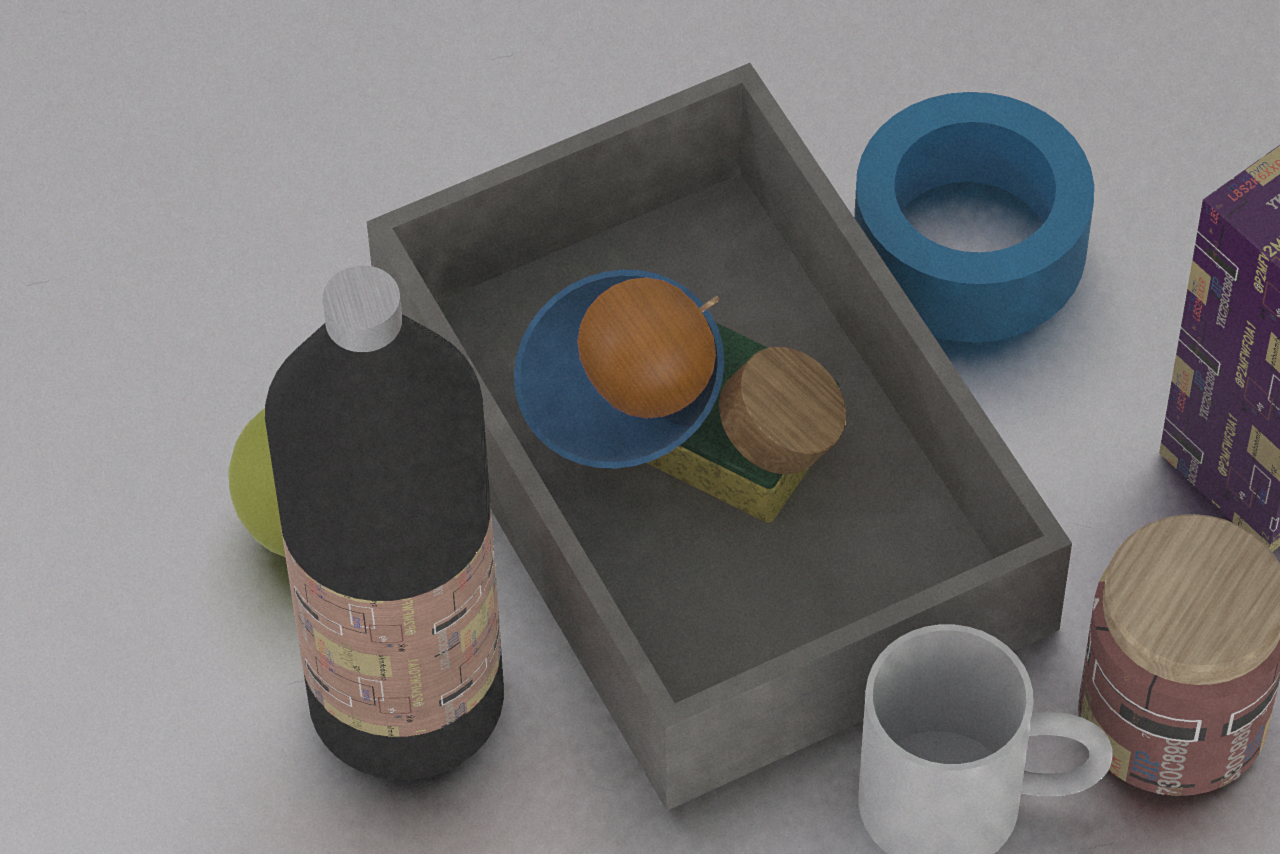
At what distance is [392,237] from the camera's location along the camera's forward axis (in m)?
1.943

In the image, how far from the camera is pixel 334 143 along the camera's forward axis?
81.34 inches

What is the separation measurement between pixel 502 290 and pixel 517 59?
14.2cm

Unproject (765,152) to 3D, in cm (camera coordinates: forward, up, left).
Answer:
(200.0, 13.0, -5.9)

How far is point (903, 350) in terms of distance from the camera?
1928mm

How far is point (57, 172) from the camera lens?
2.058m

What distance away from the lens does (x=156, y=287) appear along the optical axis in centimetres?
202.0

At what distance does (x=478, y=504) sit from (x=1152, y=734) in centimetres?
31.6

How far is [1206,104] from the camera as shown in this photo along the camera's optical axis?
81.65 inches

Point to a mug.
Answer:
(957, 721)

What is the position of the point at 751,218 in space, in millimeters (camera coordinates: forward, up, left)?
(2035, 100, -54)

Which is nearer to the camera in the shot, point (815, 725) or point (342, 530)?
point (342, 530)

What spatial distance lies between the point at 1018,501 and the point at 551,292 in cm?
27.4

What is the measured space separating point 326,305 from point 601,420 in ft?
1.030

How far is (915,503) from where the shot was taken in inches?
76.61

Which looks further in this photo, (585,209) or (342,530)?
(585,209)

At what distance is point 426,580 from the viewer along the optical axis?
173.8 centimetres

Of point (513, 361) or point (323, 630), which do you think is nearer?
point (323, 630)
